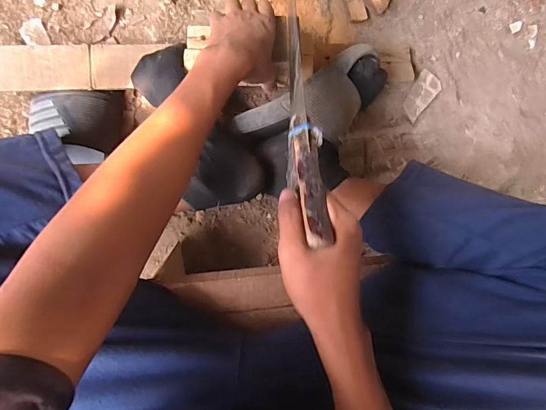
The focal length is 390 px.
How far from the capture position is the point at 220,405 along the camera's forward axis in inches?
14.25

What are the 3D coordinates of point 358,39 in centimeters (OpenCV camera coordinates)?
(13.3, -25.5, 57.0)

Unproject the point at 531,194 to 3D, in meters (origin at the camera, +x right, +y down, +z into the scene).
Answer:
(0.446, -0.019, 0.652)

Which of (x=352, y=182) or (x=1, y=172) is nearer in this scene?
(x=1, y=172)

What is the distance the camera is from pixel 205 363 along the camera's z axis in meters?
0.364

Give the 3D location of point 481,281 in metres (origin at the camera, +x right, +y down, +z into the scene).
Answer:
(0.206, 0.074, 0.388)

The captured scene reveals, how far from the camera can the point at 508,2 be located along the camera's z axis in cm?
57.4

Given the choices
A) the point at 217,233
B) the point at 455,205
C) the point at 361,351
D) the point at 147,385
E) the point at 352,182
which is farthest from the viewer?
the point at 217,233

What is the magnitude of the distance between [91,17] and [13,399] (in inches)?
20.03

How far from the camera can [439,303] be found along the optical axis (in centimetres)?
38.4

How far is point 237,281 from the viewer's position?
1.520ft

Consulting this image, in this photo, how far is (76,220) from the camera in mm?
241

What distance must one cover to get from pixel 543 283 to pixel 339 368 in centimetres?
21.1

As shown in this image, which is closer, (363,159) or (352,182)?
(352,182)

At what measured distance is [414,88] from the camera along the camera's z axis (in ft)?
1.923

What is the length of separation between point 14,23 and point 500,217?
0.670 metres

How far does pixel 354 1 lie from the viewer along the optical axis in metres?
0.540

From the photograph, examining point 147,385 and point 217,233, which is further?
point 217,233

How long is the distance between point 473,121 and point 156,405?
58.9 cm

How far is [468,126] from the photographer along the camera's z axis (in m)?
0.621

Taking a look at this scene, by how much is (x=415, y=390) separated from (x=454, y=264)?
132mm

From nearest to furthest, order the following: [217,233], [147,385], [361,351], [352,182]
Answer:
1. [361,351]
2. [147,385]
3. [352,182]
4. [217,233]

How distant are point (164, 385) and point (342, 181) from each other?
0.922 ft
